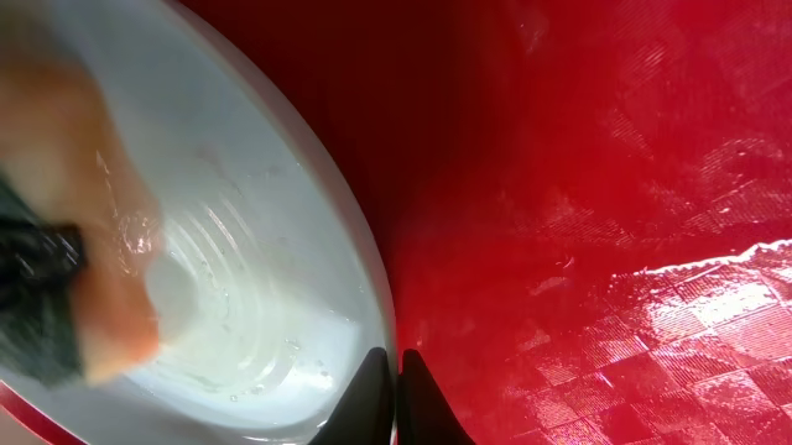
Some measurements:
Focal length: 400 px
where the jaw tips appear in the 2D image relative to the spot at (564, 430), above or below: Above.
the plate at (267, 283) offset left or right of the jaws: 3.5 cm left.
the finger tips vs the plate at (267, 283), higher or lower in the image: Lower.
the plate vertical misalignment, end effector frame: 0.9 cm up.
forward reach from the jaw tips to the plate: 2.2 cm.
